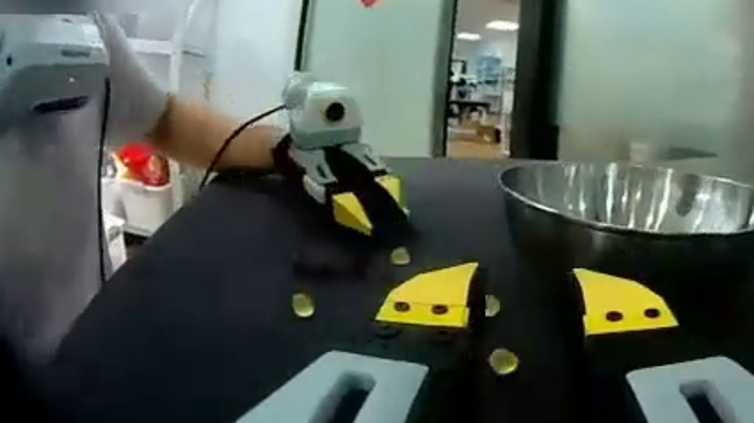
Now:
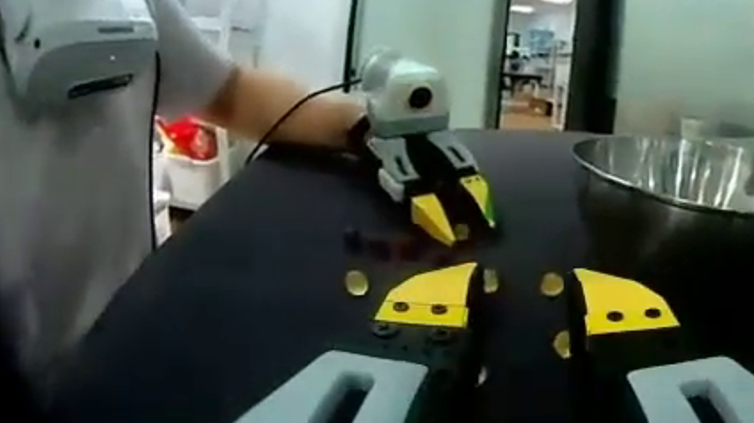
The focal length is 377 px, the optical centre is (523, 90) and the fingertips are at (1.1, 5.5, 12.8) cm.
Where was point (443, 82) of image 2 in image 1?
[355, 99]
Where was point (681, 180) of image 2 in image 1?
[613, 203]
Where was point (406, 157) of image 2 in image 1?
[325, 164]
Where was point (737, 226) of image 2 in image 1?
[662, 248]
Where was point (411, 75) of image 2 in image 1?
[326, 92]
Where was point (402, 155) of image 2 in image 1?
[322, 163]
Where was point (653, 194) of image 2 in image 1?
[580, 220]
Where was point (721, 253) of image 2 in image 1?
[651, 272]
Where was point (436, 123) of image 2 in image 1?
[350, 135]
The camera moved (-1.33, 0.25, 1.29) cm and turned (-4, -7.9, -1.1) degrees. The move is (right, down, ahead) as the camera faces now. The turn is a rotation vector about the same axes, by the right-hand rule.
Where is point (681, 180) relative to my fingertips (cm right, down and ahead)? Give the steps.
In image 1: (613, 203)
Lens distortion: too large to triangulate
Depth by eye ≈ 27.8 cm
Right of the camera ≈ 12.7 cm
Down from the camera ≈ 7.2 cm
Offset = (right, down, depth) - fingertips = (12.7, 7.2, 27.8) - (1.1, 5.5, 12.8) = (11.6, 1.7, 15.0) cm
If I closed now, would that point be between the fingertips? no
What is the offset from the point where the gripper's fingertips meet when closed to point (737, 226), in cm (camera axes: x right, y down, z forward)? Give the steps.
In image 1: (662, 248)
Lens distortion: too large to triangulate
Depth by eye ≈ 13.9 cm
Right of the camera ≈ 9.4 cm
Down from the camera ≈ 6.0 cm
Offset = (right, down, depth) - fingertips = (9.4, 6.0, 13.9) - (1.1, 5.5, 12.8) = (8.3, 0.5, 1.1) cm
If I closed now, would that point be between the fingertips? no
